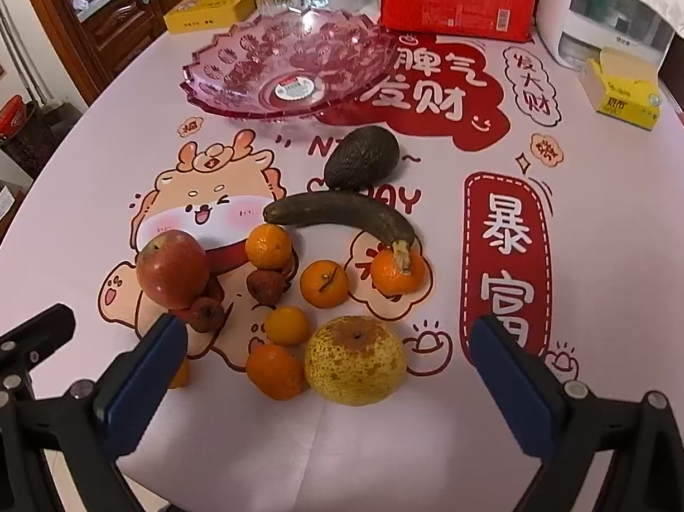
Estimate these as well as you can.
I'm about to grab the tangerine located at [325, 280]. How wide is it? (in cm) Around 3.9cm across.
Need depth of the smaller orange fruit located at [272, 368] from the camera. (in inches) 8.8in.
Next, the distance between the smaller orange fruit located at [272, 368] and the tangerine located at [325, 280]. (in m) My estimate is 0.079m.
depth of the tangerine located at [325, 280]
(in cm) It's roughly 26.1cm from the lens.
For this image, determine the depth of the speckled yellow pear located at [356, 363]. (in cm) It's roughly 20.3cm from the lens.
